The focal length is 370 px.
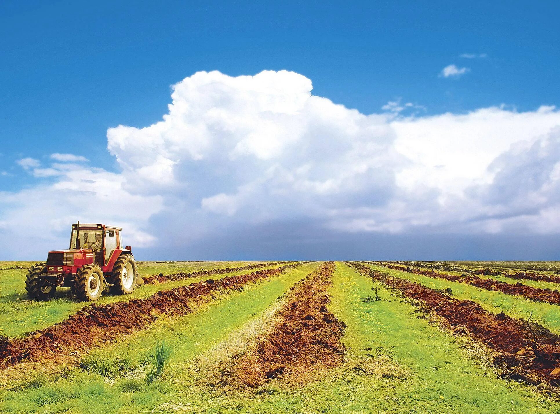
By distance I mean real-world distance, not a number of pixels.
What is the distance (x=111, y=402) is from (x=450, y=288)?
859 inches

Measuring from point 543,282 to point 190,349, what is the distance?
3356cm

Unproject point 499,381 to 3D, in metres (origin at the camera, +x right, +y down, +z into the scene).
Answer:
(5.13, 4.07, 8.72)

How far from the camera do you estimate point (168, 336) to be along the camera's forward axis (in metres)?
13.2

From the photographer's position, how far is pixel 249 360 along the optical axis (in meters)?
9.93

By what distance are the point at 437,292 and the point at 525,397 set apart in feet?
50.0

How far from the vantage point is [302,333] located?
12.2m

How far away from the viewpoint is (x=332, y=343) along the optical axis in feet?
36.7

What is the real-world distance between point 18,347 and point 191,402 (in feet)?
20.3

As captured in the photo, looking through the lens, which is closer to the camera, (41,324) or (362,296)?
(41,324)

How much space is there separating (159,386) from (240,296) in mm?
14414

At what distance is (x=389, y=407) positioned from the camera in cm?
747

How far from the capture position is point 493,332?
1195cm

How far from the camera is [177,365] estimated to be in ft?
33.0

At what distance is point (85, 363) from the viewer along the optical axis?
32.5ft

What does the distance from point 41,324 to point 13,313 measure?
2797 mm

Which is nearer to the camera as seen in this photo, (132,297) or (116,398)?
(116,398)

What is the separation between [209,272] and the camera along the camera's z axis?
140 feet

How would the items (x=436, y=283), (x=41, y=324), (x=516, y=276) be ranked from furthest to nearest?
(x=516, y=276), (x=436, y=283), (x=41, y=324)

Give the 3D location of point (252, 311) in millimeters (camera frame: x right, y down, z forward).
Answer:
(-1351, 5154, 18438)

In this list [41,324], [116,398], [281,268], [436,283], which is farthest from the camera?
[281,268]

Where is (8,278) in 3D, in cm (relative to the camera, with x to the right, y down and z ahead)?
(-2168, 575, 2986)

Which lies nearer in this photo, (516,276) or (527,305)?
(527,305)
